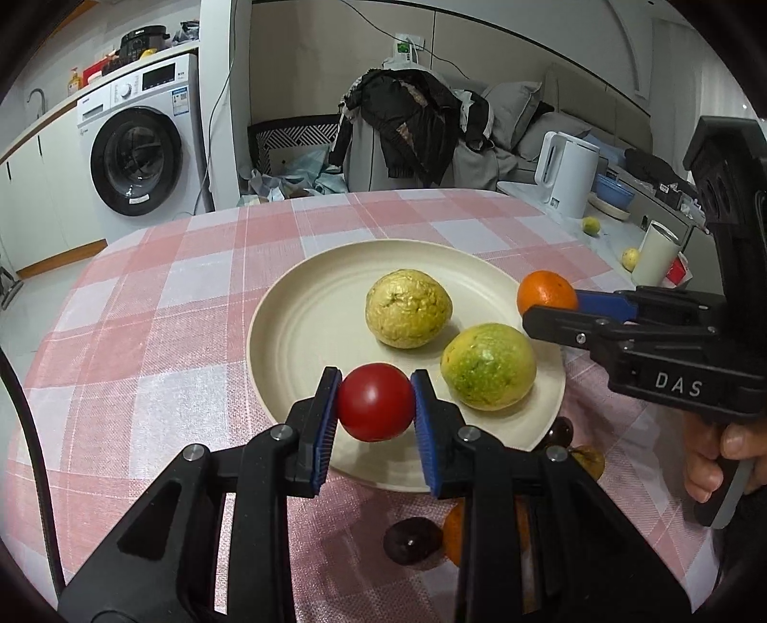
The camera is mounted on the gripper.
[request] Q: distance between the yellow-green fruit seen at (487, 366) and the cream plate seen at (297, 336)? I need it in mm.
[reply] around 122 mm
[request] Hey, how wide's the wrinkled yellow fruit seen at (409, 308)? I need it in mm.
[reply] around 50 mm
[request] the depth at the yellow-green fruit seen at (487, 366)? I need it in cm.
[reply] around 13.2 cm
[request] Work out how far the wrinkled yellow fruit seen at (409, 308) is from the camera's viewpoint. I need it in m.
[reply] around 0.164 m
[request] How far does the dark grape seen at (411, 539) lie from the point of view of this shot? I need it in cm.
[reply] around 9.1 cm
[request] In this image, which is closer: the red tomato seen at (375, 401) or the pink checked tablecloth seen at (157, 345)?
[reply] the red tomato
